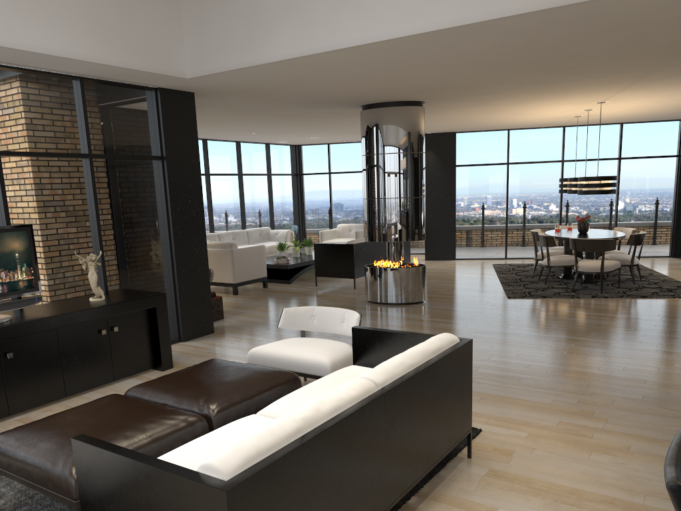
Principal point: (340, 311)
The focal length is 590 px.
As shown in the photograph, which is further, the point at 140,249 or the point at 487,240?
the point at 487,240

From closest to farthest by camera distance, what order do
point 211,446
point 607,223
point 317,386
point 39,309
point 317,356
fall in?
1. point 211,446
2. point 317,386
3. point 317,356
4. point 39,309
5. point 607,223

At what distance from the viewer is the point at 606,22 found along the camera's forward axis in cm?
423

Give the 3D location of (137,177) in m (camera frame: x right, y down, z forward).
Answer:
(-2.10, -1.39, 6.08)

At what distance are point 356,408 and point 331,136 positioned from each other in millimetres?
10932

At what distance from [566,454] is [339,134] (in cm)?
965

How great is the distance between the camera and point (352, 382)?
2.57m

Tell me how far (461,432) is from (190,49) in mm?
4431

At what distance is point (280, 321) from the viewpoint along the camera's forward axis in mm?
4908

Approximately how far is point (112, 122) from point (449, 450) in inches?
182

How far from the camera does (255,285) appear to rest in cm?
1050

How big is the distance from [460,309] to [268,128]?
5.00m

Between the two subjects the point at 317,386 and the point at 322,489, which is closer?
the point at 322,489

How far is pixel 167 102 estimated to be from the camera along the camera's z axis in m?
6.20

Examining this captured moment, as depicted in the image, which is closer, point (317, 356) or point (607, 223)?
point (317, 356)

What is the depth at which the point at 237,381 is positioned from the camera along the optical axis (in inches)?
145

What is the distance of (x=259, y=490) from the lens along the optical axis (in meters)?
1.91

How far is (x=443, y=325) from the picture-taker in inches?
276

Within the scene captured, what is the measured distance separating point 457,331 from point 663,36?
3.38 m

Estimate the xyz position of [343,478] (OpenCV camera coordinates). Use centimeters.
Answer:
(1, 66, 234)

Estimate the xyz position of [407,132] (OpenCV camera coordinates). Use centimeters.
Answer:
(89, -238, 780)

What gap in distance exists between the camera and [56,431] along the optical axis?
9.78ft

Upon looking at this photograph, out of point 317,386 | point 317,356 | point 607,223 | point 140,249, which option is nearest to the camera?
point 317,386
